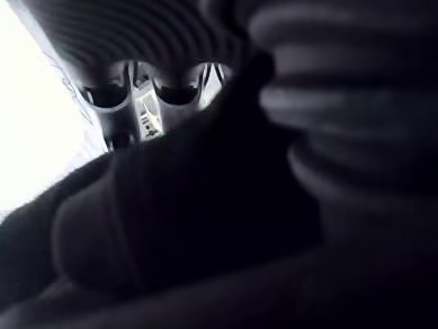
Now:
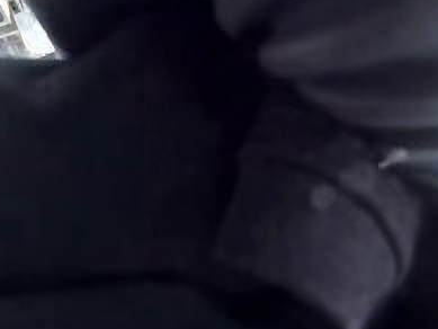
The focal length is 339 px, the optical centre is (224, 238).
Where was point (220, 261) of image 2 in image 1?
moved
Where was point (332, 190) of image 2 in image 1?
moved
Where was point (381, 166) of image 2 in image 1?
moved
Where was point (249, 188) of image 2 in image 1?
moved
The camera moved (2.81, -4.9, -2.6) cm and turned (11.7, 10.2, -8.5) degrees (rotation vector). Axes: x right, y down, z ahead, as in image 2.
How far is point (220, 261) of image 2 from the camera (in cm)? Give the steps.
Match in image 1: it moved, so can't triangulate
Depth by eye ≈ 7.2 cm
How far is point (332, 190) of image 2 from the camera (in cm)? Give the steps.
Match in image 1: it moved, so can't triangulate
Depth by eye ≈ 6.8 cm
